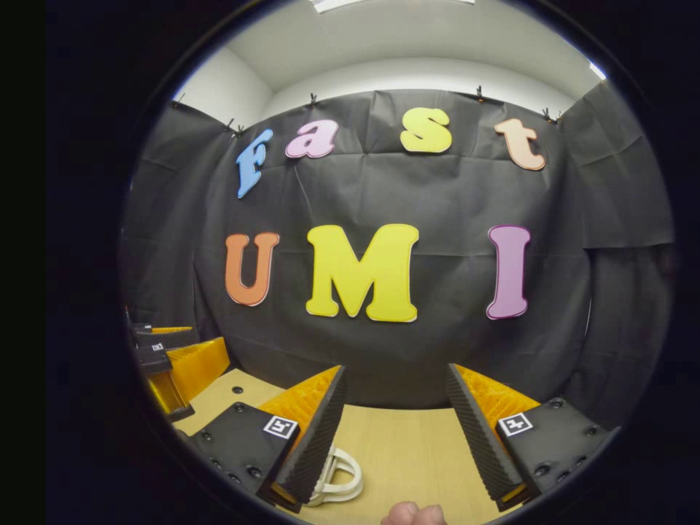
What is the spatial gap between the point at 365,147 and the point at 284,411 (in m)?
0.88

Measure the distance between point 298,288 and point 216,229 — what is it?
609 millimetres

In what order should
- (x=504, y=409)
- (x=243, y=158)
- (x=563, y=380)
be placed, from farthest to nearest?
(x=243, y=158), (x=563, y=380), (x=504, y=409)

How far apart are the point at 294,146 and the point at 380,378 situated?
1080mm

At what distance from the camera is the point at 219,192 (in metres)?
1.04

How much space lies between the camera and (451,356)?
0.59 metres

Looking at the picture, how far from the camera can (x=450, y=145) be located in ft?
2.21

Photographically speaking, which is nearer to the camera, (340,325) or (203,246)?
(340,325)

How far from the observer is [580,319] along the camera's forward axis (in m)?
0.54

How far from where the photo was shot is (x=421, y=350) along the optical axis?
0.61 metres

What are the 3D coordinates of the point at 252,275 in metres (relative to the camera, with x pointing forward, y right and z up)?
(0.871, -0.398, -0.055)

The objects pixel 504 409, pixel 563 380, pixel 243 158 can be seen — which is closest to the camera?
pixel 504 409

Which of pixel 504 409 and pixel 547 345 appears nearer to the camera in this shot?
pixel 504 409

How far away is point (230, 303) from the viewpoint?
91.6 centimetres

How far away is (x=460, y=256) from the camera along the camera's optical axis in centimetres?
60.5

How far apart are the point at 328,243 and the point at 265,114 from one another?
1.15 meters

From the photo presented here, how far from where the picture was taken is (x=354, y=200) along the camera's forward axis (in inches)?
28.91

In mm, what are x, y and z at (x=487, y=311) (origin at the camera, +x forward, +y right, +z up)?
(567, 394, -165)

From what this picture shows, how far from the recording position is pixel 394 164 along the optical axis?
28.34 inches

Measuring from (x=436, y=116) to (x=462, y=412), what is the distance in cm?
100.9

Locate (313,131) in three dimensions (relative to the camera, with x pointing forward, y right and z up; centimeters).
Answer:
(87.3, -20.0, 66.1)

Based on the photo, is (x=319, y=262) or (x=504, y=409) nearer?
(x=504, y=409)

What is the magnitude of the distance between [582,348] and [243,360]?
152.6 centimetres
